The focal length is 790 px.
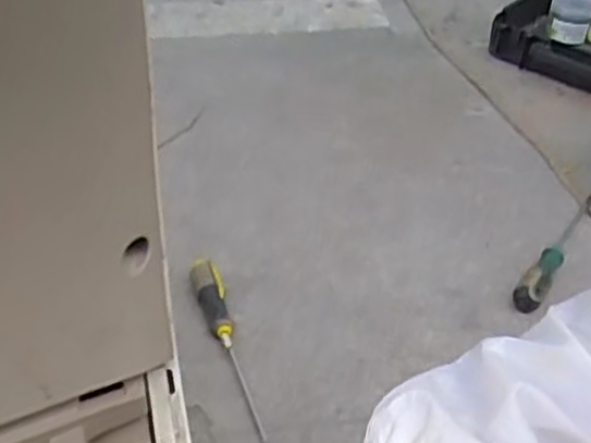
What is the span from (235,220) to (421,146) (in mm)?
345

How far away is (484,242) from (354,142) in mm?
275

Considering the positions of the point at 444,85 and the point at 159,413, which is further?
the point at 444,85

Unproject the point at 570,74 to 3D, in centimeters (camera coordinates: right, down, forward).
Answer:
(48.0, -25.6, 139.0)

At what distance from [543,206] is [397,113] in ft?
0.929

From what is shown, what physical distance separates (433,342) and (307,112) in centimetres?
48.1

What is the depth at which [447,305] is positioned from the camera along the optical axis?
95.6 cm

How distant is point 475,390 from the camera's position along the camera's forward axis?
33.7 centimetres

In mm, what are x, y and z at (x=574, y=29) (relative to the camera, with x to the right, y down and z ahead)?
(538, -370, 1539)

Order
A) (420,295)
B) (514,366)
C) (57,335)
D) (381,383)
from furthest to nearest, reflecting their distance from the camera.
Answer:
(420,295), (381,383), (57,335), (514,366)

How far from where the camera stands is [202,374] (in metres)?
0.850

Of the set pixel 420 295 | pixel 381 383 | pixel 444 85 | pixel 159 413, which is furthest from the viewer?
pixel 444 85

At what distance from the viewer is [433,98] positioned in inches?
51.71

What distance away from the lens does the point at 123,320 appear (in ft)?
1.384

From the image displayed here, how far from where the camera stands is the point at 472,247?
3.388 ft

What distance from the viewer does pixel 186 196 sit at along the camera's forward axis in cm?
103.6

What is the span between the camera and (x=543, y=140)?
48.35 inches

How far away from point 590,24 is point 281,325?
0.987 m

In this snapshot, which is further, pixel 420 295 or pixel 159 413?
pixel 420 295

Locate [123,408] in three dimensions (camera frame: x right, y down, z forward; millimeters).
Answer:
(-92, 100, 424)

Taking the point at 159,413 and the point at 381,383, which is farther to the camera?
the point at 381,383

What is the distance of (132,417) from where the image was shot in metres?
0.429

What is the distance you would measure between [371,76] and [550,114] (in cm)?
30.7
